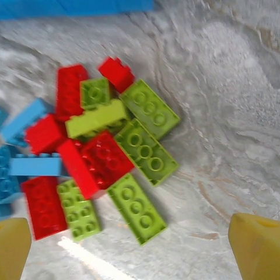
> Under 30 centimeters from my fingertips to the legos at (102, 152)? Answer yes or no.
Yes
